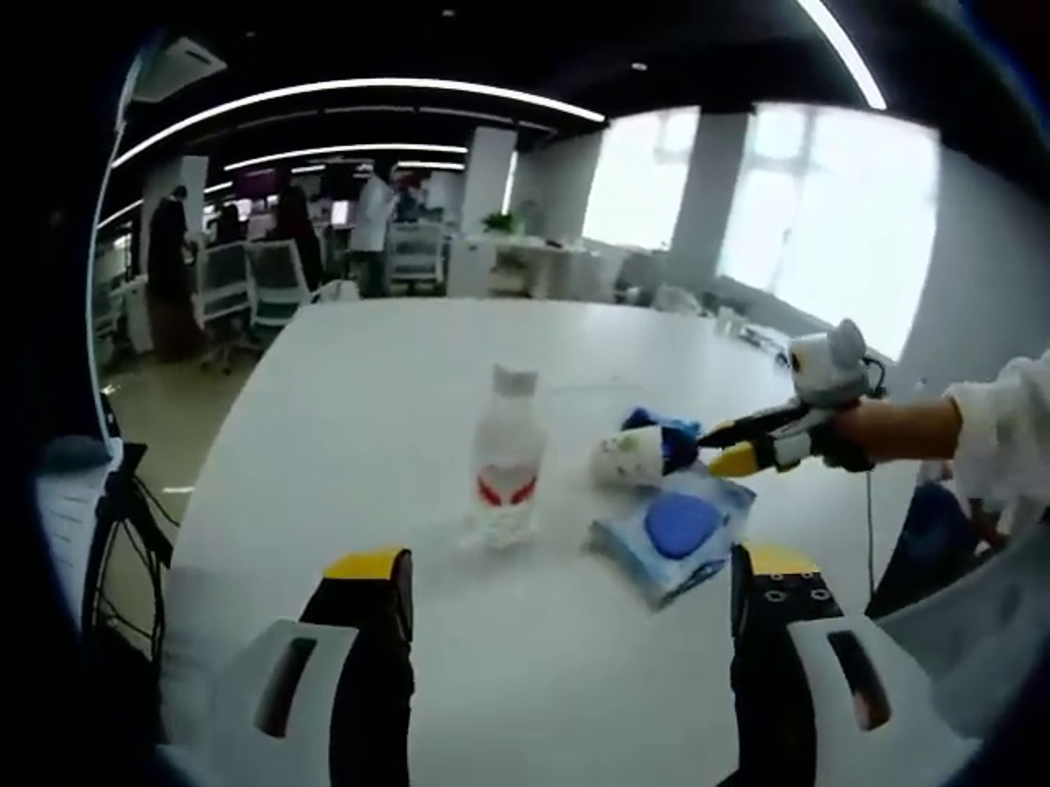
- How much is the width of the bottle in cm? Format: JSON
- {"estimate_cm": 4.9}
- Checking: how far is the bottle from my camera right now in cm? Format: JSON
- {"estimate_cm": 24.5}
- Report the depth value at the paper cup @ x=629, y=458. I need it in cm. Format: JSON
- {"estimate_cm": 37.4}
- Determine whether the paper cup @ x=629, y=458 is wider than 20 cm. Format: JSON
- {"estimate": false}
